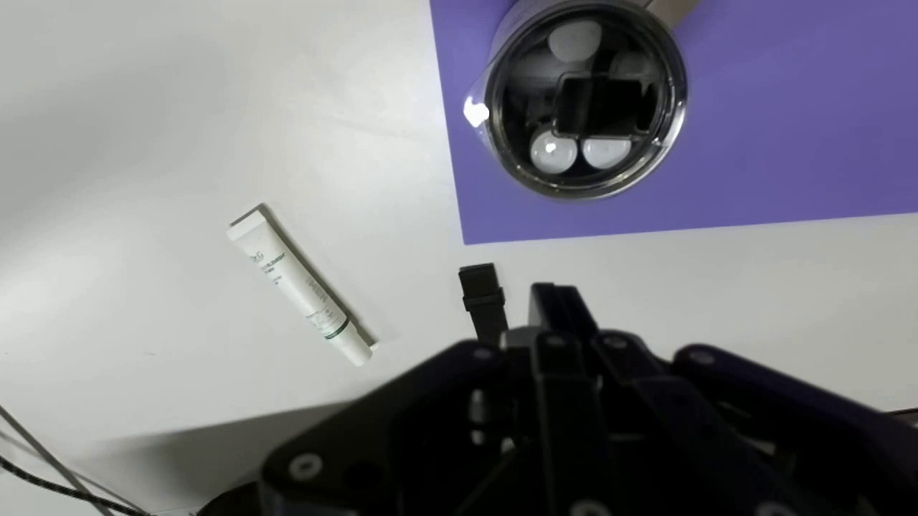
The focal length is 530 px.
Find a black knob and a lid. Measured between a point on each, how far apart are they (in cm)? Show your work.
Black knob: pixel (602, 107), depth ≈ 22.3 cm
Lid: pixel (527, 161), depth ≈ 23.8 cm
Difference across the image ≈ 3.6 cm
Depth difference = 23.8 - 22.3 = 1.5 cm
Straight-line distance = √(difference across the image² + depth difference²) = √(3.6² + 1.5²) = 3.9 cm
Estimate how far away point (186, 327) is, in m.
0.43
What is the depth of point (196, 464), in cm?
52.7
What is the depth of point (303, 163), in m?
0.35
